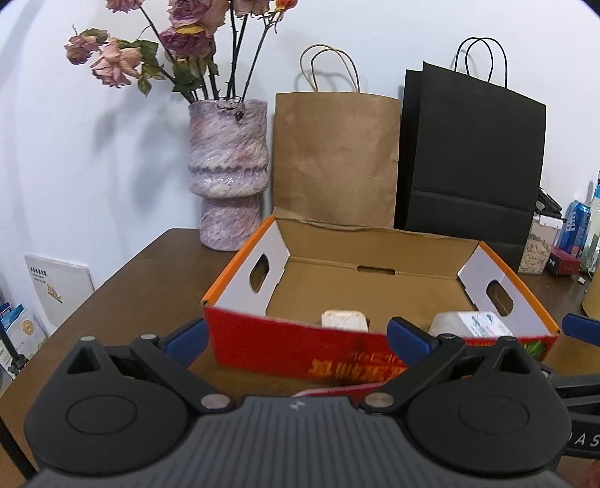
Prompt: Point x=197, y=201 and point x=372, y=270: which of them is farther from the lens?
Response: Point x=197, y=201, I'd say.

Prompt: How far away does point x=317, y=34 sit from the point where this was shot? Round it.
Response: Somewhere near 39 cm.

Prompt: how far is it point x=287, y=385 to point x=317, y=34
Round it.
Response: Roughly 53 cm in a straight line.

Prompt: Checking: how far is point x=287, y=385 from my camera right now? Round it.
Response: 22 cm or so.

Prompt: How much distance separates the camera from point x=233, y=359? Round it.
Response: Around 23 cm.

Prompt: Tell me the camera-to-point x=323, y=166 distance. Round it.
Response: Its depth is about 43 cm.

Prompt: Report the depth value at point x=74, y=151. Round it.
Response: That's 51 cm.

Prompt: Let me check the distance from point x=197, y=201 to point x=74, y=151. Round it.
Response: Somewhere around 40 cm.

